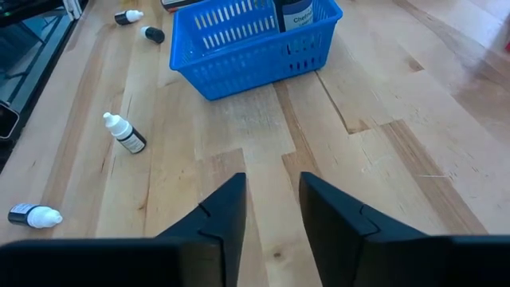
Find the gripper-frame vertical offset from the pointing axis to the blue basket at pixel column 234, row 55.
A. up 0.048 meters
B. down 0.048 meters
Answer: A
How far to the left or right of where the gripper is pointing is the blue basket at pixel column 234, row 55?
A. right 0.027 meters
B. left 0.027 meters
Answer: B
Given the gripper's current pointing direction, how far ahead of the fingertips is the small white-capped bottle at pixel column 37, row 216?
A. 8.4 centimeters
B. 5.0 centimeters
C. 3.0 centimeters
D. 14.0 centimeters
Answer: A
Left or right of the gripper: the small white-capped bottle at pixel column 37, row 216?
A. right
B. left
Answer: B
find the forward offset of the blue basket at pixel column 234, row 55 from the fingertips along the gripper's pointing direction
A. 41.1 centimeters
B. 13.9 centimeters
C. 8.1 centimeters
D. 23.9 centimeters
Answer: B
